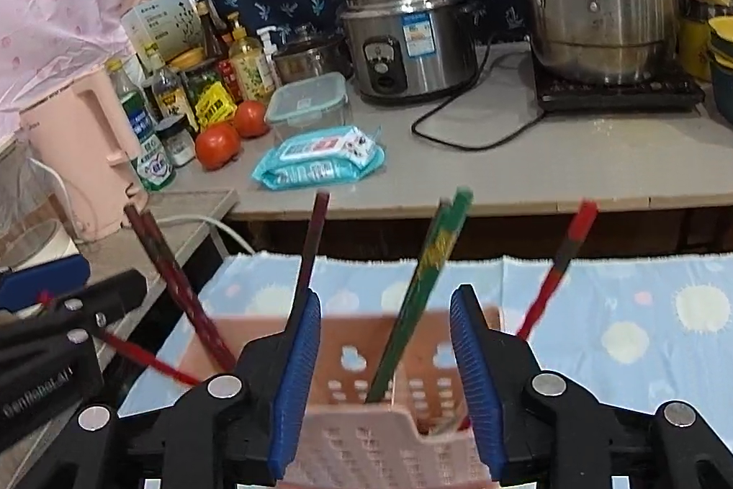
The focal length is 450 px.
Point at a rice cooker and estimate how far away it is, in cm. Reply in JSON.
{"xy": [408, 11], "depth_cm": 71.2}
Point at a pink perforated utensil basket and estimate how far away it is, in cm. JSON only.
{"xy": [360, 452], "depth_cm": 22.3}
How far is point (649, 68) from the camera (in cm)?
58.9
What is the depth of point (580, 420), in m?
0.066
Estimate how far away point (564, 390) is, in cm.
7.4
